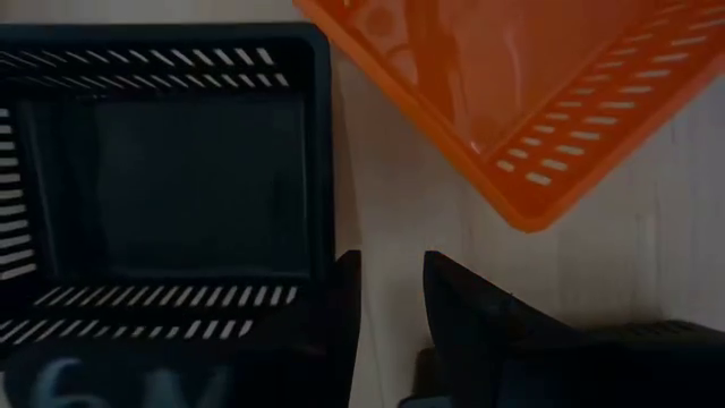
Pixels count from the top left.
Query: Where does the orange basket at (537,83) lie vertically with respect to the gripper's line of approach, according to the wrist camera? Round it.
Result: 0.05 meters up
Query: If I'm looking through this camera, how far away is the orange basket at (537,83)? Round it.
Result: 0.16 meters
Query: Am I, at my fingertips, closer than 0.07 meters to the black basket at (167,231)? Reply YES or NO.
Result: NO
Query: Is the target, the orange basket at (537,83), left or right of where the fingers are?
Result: Right
